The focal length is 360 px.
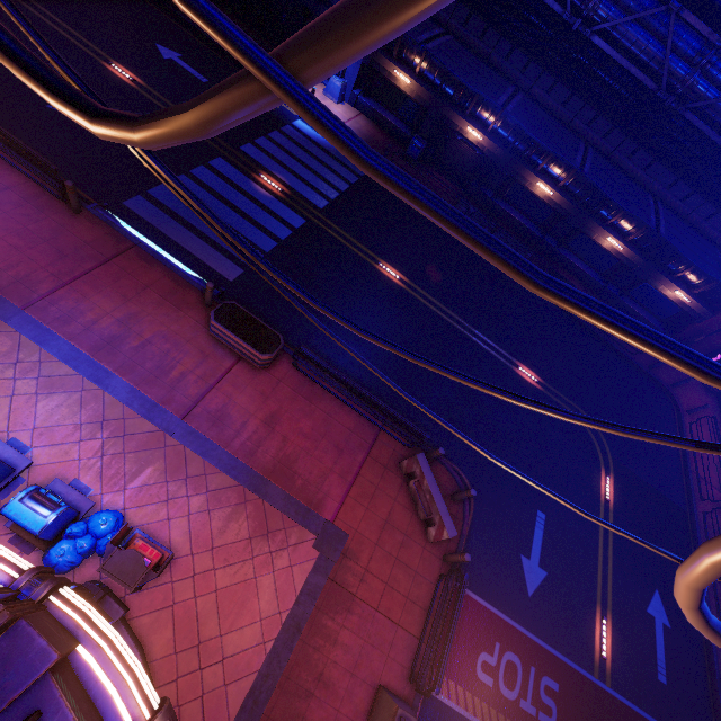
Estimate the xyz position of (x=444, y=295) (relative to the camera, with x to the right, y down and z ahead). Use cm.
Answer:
(398, -307, 1711)

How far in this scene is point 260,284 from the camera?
13172 mm

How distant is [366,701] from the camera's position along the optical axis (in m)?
8.45

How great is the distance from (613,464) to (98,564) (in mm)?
18947

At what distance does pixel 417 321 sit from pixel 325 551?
962 centimetres

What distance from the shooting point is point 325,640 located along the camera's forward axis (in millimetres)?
8680

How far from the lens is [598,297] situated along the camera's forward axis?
75.2 ft

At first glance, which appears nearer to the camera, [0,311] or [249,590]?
[249,590]

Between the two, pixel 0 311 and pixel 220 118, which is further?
pixel 0 311

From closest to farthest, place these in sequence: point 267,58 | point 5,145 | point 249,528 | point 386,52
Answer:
1. point 267,58
2. point 249,528
3. point 5,145
4. point 386,52

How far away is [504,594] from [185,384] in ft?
38.0

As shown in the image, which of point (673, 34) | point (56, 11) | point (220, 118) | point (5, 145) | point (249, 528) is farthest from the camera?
point (56, 11)

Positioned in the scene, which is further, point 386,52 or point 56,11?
point 386,52

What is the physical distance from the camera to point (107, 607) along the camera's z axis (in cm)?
690

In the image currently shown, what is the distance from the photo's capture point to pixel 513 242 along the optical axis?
20.4m

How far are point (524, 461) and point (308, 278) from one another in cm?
1114

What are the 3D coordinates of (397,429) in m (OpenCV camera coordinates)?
(1.19, 2.25, 11.70)

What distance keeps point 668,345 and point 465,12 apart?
22.9 m

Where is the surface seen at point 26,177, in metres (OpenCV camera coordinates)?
(-10.47, -5.74, 11.30)

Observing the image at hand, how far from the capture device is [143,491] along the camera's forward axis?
865 cm

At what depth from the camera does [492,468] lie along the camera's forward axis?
13.4m

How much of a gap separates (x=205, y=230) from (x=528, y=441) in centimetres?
1510

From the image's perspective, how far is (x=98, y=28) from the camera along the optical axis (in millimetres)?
16328
